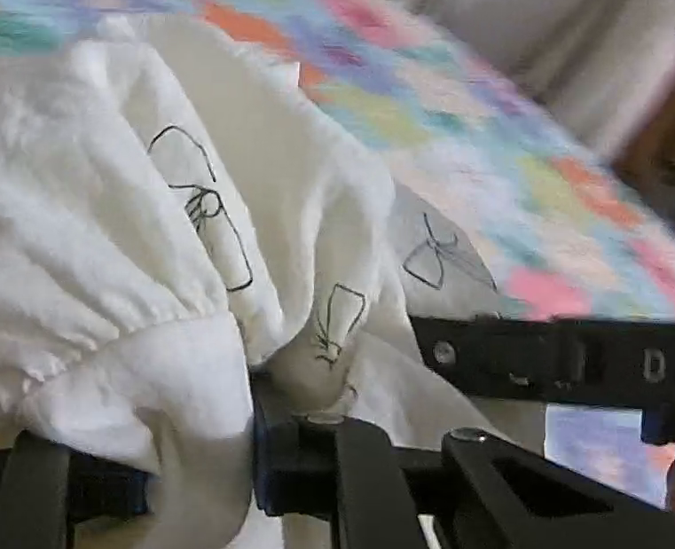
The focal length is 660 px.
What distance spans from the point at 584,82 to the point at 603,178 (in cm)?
38.4

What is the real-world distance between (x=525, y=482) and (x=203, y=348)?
55 millimetres

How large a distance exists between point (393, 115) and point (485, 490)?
70.0 centimetres

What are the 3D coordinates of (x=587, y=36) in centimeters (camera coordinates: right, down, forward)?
(60.0, -53.1, 139.0)

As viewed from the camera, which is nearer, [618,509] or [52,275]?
[618,509]

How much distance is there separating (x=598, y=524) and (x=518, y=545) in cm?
1.2

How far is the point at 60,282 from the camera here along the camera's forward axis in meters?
0.097

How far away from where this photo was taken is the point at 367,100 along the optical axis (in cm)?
74.2

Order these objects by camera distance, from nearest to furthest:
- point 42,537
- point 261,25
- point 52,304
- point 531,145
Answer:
point 42,537
point 52,304
point 261,25
point 531,145

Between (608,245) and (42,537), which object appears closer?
(42,537)

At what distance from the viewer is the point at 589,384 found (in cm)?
15.8

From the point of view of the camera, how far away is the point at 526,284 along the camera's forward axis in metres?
0.623

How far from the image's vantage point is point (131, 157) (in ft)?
0.348

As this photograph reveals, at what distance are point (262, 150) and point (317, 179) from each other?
0.042ft

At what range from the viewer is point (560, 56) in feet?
4.782

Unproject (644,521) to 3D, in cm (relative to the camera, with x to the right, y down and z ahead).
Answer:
(4.0, 3.0, 7.3)

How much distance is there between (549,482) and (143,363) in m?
0.064

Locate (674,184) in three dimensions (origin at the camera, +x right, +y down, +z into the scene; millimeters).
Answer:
(751, -187, 1312)

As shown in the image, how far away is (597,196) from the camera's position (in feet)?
3.109

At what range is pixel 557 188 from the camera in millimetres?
874

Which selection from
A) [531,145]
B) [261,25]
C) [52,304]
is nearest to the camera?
[52,304]

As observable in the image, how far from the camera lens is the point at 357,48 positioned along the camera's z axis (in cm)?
86.2
